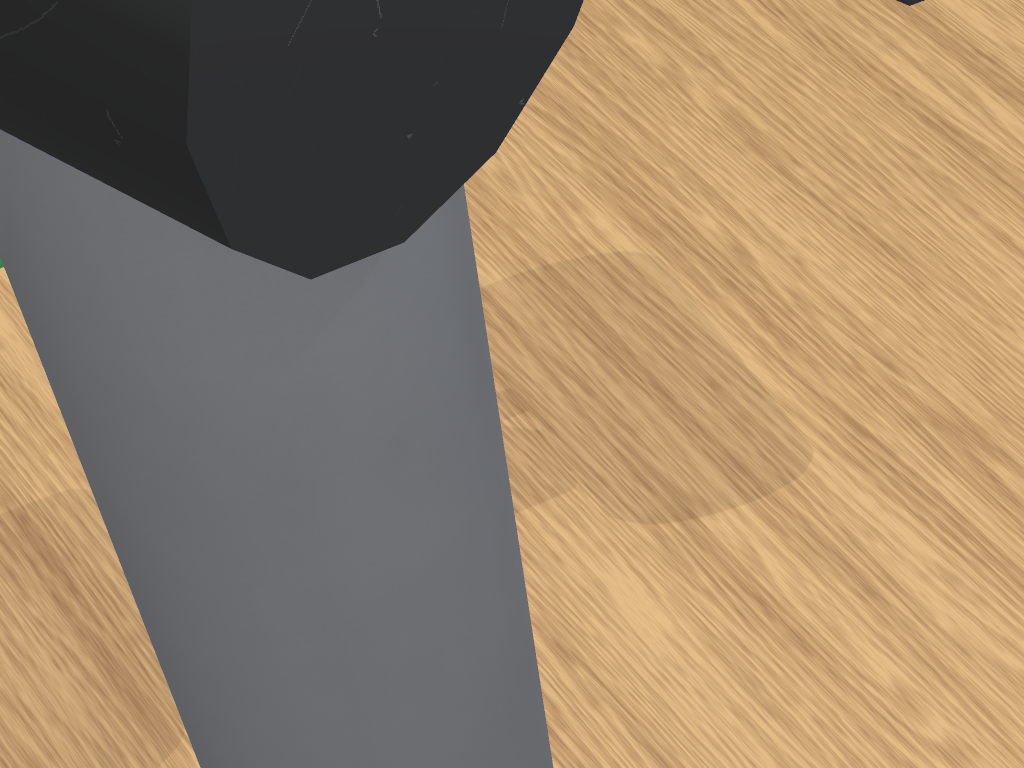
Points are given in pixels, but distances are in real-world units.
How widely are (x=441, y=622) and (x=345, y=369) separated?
0.289 ft

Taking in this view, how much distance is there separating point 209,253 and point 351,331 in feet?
0.11

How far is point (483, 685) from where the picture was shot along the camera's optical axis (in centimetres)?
51.8

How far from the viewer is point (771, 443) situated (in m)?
1.10

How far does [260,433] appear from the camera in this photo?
0.42 m

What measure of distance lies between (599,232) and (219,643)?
0.72 m

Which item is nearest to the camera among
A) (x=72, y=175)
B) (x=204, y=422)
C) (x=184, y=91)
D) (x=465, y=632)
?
(x=184, y=91)

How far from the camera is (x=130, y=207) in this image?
0.37 meters

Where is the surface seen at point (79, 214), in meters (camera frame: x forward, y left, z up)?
(0.377, 0.064, 0.025)

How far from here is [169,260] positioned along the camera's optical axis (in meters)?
0.38

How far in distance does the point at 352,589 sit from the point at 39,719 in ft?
1.89

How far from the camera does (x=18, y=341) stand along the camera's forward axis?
1147mm

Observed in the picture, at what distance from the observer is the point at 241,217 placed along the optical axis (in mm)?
327

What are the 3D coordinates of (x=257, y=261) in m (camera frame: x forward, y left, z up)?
(0.385, 0.039, 0.019)

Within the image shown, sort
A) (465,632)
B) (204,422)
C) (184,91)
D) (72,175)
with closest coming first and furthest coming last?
(184,91), (72,175), (204,422), (465,632)

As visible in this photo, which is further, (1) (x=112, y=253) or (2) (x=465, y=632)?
(2) (x=465, y=632)

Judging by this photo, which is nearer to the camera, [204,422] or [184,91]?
[184,91]

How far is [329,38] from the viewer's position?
32.6 centimetres

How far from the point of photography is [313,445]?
0.42m

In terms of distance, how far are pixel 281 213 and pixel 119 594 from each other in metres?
0.73

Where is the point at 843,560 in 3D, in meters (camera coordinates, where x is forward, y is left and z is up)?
(1.057, -0.138, -0.073)

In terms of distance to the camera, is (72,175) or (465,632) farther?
(465,632)

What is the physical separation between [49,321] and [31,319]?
1.2 centimetres
